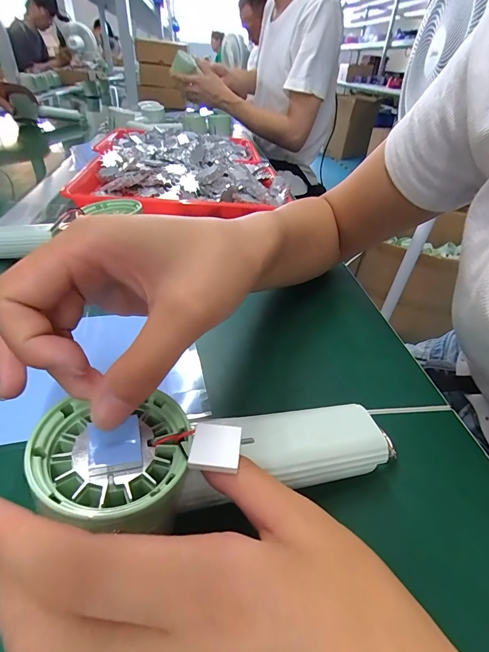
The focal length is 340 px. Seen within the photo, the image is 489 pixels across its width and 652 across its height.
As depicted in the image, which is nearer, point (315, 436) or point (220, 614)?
point (220, 614)

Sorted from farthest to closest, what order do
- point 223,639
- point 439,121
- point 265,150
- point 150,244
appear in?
point 265,150, point 439,121, point 150,244, point 223,639

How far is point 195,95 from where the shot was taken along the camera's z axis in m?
0.96

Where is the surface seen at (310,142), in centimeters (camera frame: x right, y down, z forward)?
(19.8, -55.2, 100.9)

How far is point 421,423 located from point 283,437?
120 mm

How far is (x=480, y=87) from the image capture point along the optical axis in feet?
0.67

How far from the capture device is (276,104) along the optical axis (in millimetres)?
956

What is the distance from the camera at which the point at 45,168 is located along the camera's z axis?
110.6 centimetres

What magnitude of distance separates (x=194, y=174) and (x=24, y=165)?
0.84 metres

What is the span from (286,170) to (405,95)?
0.36m

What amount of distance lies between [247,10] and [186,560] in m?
2.15

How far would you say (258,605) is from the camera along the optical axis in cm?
9.2

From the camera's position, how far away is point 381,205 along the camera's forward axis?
0.970ft

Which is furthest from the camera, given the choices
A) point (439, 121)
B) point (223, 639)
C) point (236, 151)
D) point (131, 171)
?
point (236, 151)

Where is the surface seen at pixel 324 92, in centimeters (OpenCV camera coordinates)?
(21.0, -61.3, 88.0)

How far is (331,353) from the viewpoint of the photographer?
292 millimetres

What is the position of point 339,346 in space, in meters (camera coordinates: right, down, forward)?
(0.084, 0.018, 0.297)

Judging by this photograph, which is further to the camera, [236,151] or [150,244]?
[236,151]

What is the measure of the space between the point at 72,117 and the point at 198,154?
685 millimetres

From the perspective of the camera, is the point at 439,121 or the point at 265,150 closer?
the point at 439,121

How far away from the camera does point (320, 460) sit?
17.4cm

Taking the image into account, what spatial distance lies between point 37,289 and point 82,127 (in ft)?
3.88

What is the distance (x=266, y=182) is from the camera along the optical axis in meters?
0.59
